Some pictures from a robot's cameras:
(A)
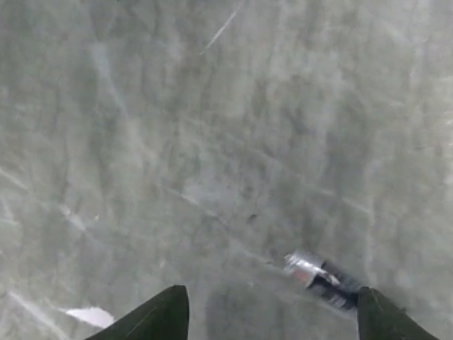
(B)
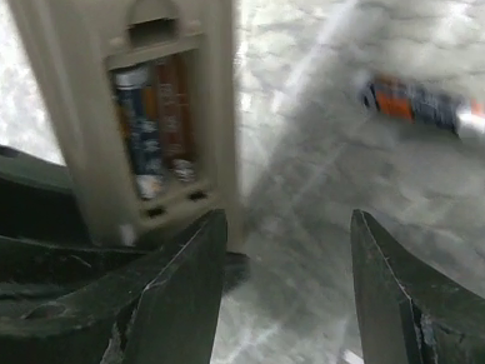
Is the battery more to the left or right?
left
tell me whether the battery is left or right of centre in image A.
right
